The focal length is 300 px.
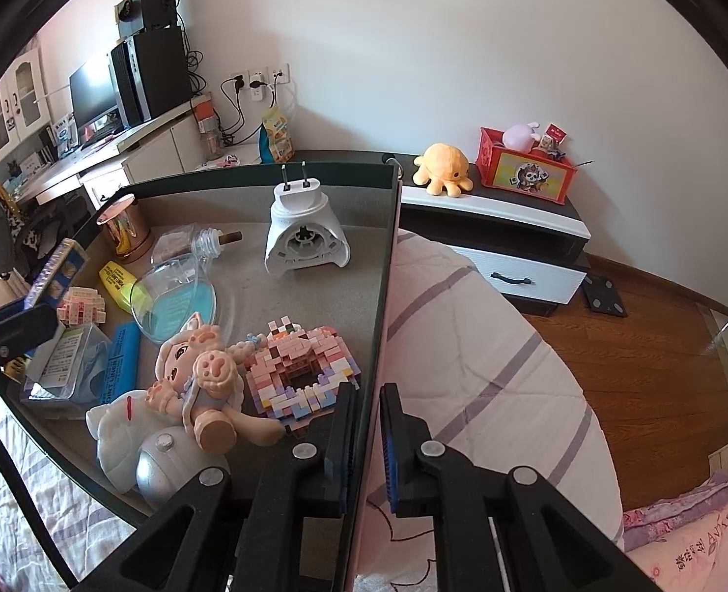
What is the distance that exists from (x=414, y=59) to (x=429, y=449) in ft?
3.787

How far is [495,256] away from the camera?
915 mm

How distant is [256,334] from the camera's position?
170 millimetres

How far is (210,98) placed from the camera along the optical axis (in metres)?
0.946

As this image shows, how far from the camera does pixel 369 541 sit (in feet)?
0.323

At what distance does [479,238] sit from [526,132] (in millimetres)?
421

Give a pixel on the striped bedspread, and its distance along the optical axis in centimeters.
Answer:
(469, 354), 16.0 centimeters

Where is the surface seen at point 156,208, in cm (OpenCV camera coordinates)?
(-20.2, -8.9, 23.8)

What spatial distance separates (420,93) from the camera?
2.970 ft

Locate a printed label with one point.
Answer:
(69, 359)

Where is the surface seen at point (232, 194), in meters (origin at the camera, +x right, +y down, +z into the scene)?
(-0.109, -0.086, 0.227)

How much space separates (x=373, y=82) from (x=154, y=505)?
1.192 m

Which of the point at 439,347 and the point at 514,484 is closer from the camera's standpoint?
the point at 514,484

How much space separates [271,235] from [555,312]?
1234mm

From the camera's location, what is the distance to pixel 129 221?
0.673 ft

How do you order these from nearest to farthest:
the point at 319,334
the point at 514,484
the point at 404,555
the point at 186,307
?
the point at 514,484 → the point at 404,555 → the point at 319,334 → the point at 186,307

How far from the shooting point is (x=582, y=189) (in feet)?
3.331

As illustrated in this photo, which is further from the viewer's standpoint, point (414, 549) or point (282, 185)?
point (282, 185)

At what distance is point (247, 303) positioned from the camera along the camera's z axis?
18.6 centimetres
